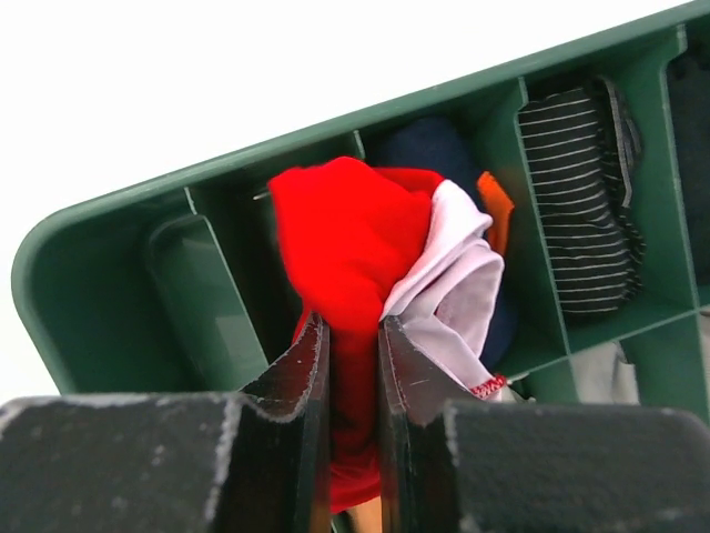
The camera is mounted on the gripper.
Between point <307, 337> and point <519, 195>, which is at greater depth?
point <519, 195>

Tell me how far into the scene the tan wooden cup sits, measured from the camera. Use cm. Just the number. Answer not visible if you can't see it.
not visible

Give the pixel coordinates of a striped dark garment. Answer not visible if you can't see it.
<582, 222>

If I'm looking through this camera, how far away is the green divided bin @ <100, 289> in cm? Just the number. Answer not visible if you can't see it.
17.2

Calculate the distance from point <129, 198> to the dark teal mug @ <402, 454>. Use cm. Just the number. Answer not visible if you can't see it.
not visible

